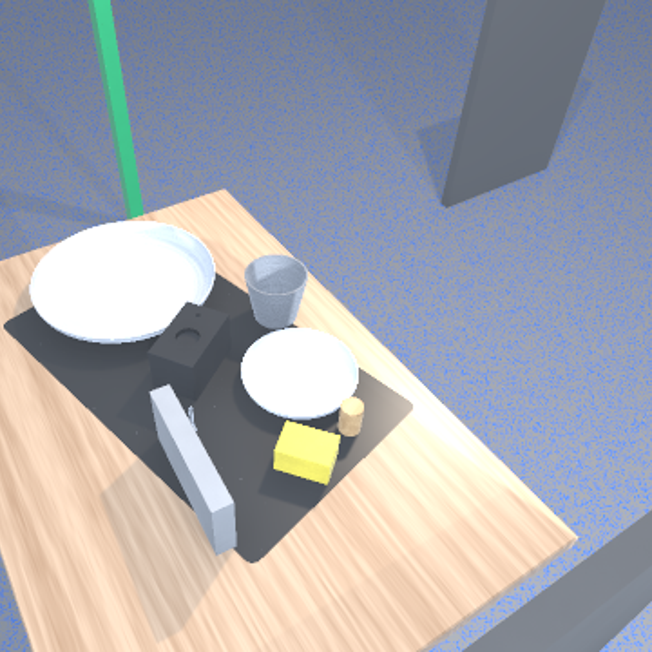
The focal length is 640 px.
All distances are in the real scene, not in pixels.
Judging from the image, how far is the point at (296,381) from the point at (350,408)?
10.6 centimetres.
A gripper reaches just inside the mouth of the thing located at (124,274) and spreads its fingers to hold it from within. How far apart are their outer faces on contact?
27.1 centimetres.
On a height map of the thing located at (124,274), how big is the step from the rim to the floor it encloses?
3.0 centimetres.
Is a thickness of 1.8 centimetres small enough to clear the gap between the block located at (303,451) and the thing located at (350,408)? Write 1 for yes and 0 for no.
1
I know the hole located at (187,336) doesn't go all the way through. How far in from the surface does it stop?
0.7 centimetres.
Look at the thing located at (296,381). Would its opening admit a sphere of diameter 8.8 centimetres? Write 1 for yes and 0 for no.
1
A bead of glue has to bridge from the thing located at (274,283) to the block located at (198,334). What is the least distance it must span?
5.1 centimetres.
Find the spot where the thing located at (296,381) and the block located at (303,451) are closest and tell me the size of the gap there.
2.2 centimetres.
